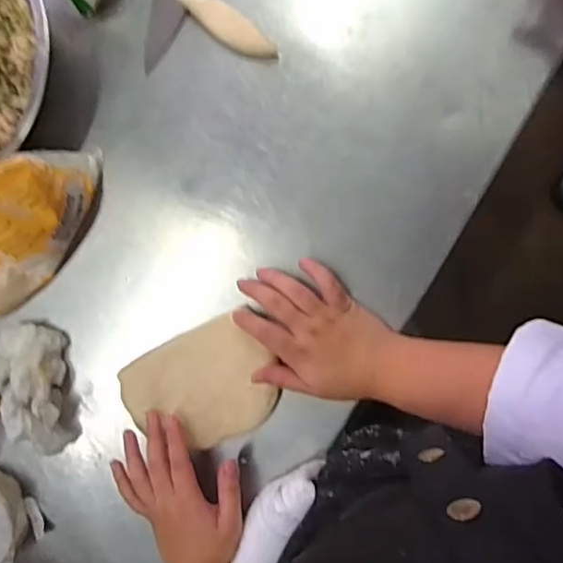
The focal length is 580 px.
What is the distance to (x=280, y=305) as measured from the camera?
0.484 meters

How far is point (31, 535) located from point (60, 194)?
33.5 centimetres

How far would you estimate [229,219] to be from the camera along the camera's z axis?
1.763ft

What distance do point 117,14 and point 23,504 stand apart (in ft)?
1.558

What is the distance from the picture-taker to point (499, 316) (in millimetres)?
1411

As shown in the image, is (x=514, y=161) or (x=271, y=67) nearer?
(x=271, y=67)

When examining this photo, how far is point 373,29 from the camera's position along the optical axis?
52.2cm

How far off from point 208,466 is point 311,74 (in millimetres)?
373

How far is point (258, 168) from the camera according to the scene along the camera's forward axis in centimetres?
53.2

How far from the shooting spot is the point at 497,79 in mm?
513

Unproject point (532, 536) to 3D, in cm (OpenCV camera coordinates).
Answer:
(9.9, 10.1, 23.2)

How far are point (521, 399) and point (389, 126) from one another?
259 millimetres

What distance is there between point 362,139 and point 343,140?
1.6 centimetres

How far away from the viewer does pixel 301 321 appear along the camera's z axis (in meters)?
0.483

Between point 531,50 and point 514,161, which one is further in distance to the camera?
point 514,161

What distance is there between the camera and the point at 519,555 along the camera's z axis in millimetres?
228

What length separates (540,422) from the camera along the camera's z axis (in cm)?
37.2

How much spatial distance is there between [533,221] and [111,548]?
3.780 feet

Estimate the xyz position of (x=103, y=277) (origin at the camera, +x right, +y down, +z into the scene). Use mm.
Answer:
(-170, -4, 546)

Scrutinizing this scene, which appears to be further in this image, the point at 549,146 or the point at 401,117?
the point at 549,146

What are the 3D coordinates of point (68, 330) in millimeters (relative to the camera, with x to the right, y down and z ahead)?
(-204, 47, 546)
